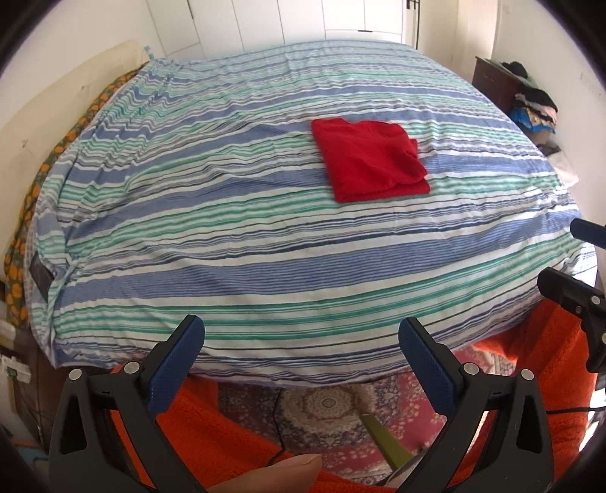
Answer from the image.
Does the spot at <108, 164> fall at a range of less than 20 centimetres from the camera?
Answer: no
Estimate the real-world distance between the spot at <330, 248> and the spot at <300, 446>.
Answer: 64.2 centimetres
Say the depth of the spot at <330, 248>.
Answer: 33.0 centimetres
